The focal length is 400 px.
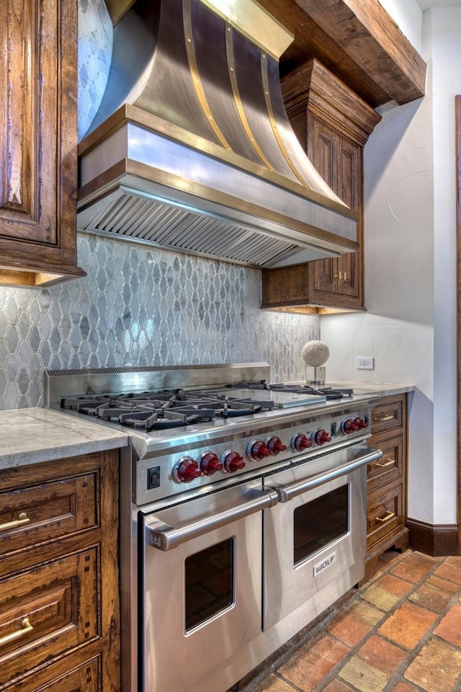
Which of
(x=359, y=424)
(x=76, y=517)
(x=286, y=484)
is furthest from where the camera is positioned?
(x=359, y=424)

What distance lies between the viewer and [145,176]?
121 cm

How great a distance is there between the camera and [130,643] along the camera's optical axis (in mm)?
1073

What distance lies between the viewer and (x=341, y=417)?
70.4 inches

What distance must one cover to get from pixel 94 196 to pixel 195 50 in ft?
2.72

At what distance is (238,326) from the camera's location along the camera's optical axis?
91.4 inches

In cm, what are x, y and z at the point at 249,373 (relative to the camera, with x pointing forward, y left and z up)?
(229, -11, -16)

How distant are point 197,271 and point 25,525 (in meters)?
1.45

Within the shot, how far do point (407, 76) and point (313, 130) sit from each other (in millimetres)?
611

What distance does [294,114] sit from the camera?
7.63 ft

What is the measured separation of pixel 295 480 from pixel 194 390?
68 cm

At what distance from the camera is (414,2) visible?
2.40 metres

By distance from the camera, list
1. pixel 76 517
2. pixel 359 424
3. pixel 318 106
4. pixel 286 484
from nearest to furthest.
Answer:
pixel 76 517, pixel 286 484, pixel 359 424, pixel 318 106

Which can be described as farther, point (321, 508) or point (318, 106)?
point (318, 106)

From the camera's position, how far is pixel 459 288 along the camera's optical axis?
93.0 inches

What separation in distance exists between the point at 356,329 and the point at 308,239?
1.09m

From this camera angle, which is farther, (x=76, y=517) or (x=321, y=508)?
(x=321, y=508)

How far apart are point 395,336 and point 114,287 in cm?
176

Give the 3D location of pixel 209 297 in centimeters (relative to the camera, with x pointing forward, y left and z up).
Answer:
(216, 11, 26)

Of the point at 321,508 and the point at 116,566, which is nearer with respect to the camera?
the point at 116,566

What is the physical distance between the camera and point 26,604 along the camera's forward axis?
94 centimetres

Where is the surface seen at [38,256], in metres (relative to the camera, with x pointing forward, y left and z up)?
(1.23, 0.59, 0.27)

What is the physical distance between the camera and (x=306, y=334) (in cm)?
280
